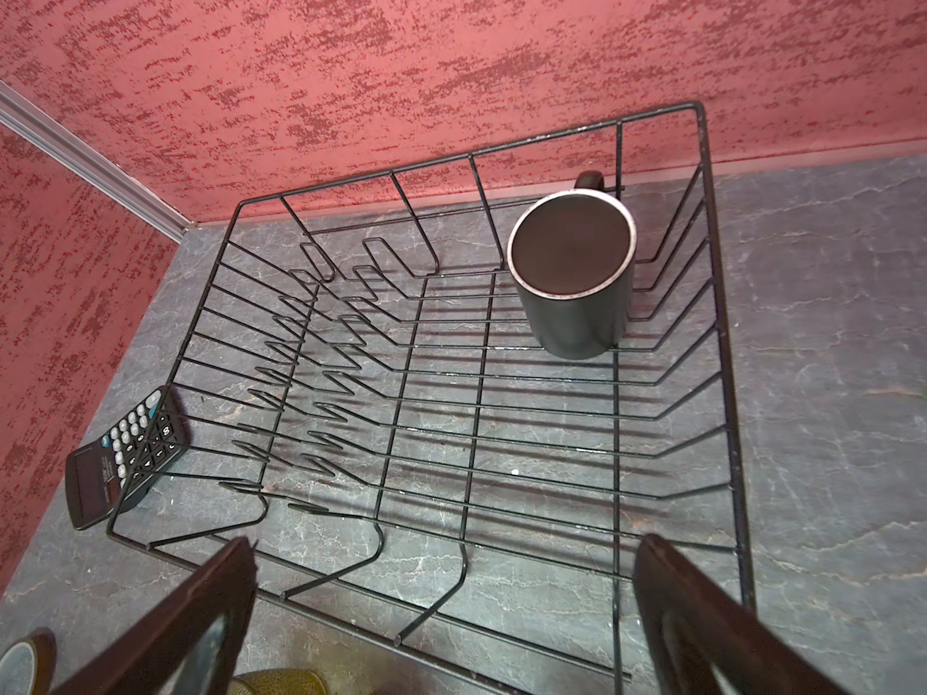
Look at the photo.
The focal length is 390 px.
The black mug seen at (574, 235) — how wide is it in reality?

2.9 in

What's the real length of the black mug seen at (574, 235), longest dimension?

4.6 in

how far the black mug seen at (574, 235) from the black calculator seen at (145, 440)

21.6 in

